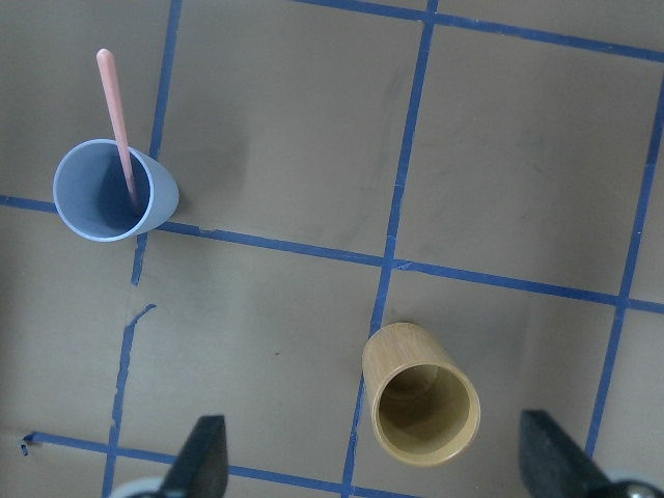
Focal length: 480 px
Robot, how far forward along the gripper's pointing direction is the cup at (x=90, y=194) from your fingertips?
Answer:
26.9 centimeters.
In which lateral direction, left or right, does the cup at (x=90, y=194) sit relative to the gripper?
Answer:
Left.
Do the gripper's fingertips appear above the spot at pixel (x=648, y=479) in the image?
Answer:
Yes.
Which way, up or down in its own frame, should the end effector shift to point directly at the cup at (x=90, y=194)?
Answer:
Up.
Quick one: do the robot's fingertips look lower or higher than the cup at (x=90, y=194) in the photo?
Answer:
Lower.
